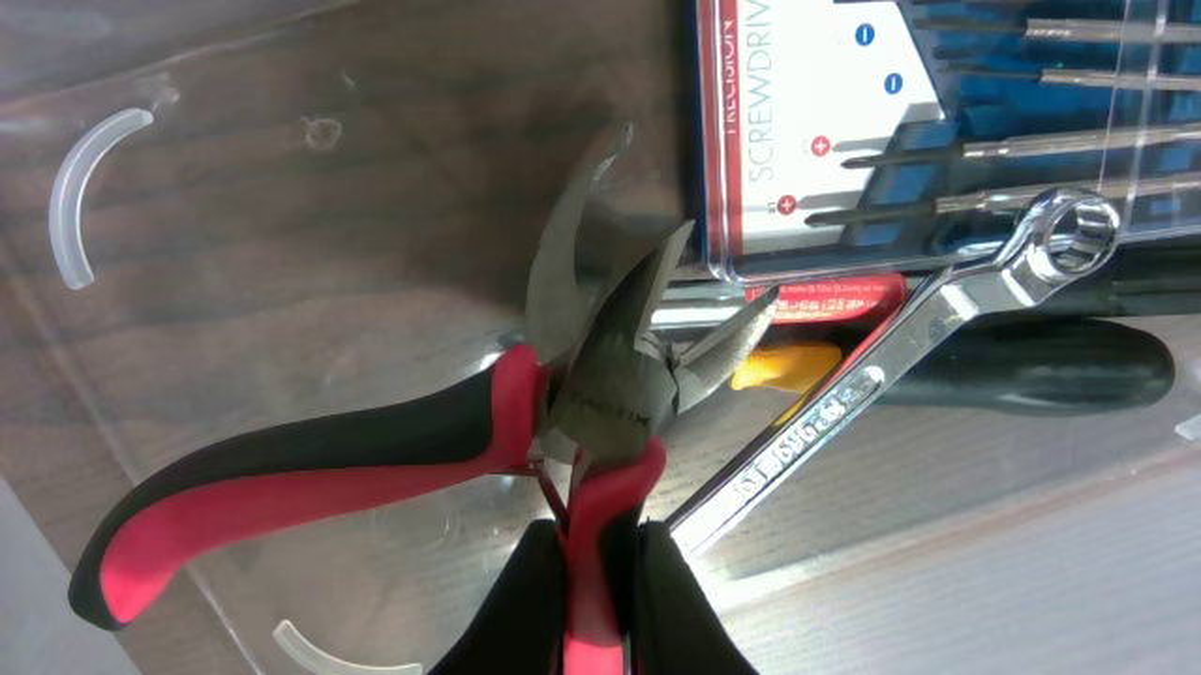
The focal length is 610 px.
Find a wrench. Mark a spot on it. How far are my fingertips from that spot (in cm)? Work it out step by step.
Where the fingertips would meet: pixel (598, 554), depth: about 9.5 cm
Wrench: pixel (1006, 282), depth: about 11.1 cm
Forward = object depth - fingertip depth = 11.1 - 9.5 = 1.6 cm
Right of the fingertips: about 7.5 cm
Down from the fingertips: about -4.4 cm
Distance = sqrt(forward^2 + right^2 + down^2) = sqrt(1.6^2 + 7.5^2 + (-4.4)^2) = 8.8 cm
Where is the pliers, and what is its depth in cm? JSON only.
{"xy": [593, 385], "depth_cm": 8.1}
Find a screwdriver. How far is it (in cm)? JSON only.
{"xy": [1078, 141], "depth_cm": 12.4}
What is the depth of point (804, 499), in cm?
16.0
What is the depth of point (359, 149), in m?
0.120
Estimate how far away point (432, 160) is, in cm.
12.2
